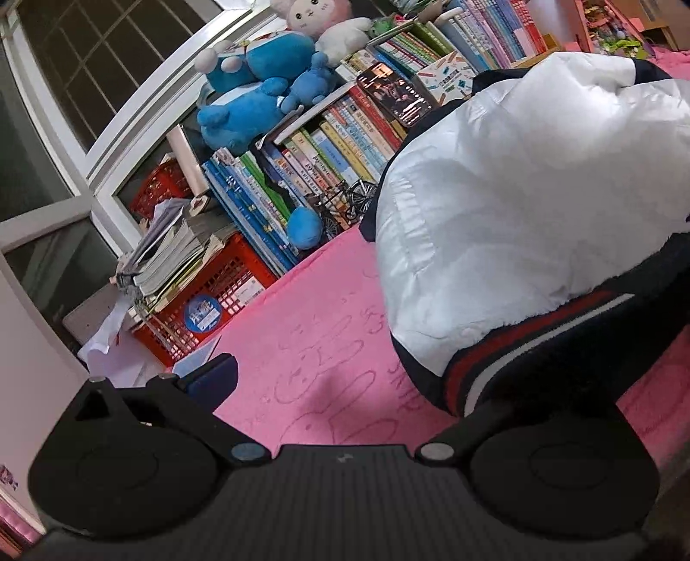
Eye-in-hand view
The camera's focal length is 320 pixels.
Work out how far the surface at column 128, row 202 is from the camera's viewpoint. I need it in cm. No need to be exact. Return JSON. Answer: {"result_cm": 78}
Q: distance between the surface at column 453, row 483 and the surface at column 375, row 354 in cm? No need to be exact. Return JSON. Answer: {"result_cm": 20}
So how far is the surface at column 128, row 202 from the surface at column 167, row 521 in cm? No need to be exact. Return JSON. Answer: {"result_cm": 100}
